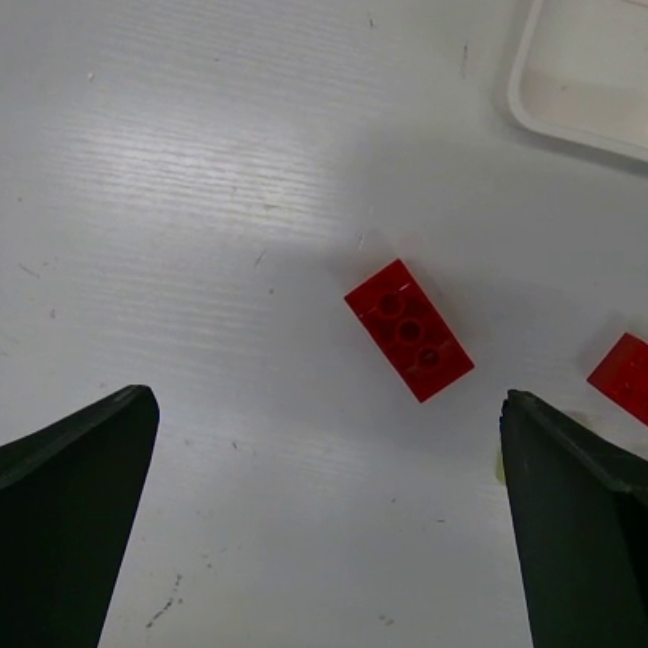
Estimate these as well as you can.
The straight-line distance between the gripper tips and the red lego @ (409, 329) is 14.9 cm.
